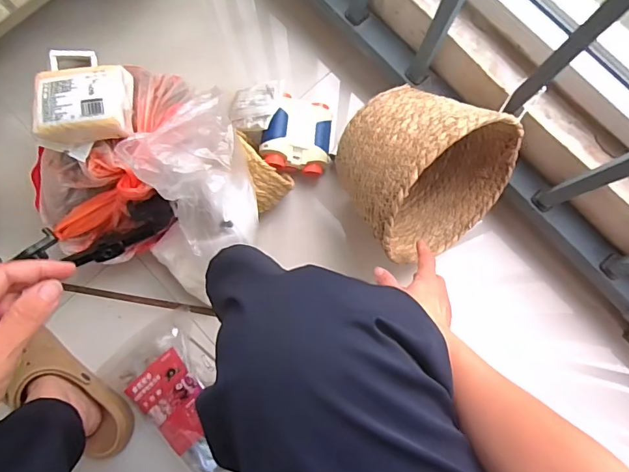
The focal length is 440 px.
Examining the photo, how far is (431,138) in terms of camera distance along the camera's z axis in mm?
481

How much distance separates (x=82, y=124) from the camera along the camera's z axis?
54.7cm

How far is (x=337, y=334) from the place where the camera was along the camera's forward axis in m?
0.268

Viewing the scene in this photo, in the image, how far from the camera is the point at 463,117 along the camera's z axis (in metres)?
0.484

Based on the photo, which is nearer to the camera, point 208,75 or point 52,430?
point 52,430

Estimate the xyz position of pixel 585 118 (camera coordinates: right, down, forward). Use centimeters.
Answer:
(34.2, -14.8, 55.0)

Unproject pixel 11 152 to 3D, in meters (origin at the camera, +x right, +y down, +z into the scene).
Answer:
(-0.532, -0.146, 0.772)

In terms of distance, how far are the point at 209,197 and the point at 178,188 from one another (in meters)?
0.037

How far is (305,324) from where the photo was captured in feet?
0.873

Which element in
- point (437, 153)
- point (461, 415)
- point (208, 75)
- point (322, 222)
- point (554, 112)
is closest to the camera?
point (461, 415)

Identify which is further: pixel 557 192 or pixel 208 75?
pixel 208 75

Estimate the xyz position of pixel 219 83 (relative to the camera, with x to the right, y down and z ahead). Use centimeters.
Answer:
(-19.8, -31.9, 91.4)

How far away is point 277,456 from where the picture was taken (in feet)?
0.899

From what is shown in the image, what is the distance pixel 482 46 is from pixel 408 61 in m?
0.112

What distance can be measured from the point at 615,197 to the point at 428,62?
29.8 centimetres

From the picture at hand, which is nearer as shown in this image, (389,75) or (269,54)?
(389,75)

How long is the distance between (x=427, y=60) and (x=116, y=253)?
509 mm

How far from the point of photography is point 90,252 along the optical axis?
1.976 ft

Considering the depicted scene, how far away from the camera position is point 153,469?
0.629 m

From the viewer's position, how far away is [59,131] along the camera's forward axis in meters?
0.555

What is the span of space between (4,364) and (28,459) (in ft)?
0.584

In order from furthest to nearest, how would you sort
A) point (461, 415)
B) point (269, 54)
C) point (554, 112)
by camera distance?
point (269, 54)
point (554, 112)
point (461, 415)

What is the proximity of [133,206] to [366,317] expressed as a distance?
1.388 ft
